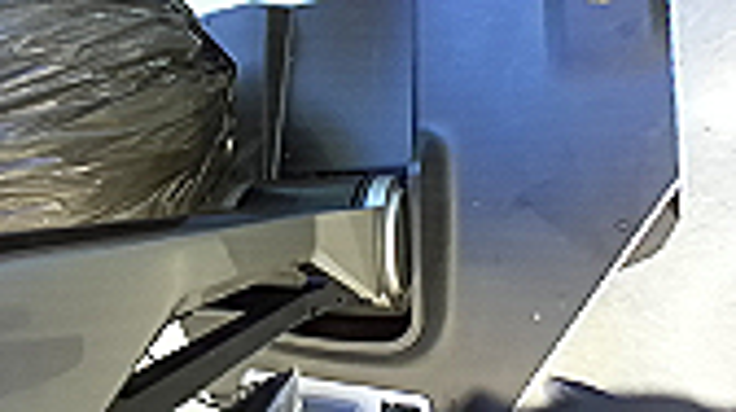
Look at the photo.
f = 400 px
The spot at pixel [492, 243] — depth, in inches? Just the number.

14.6

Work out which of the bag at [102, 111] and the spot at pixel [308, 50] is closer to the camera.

bag at [102, 111]

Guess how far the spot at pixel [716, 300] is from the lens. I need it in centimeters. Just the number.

56.9

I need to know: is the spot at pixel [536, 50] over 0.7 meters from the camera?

no

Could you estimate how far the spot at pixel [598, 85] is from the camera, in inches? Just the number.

14.0

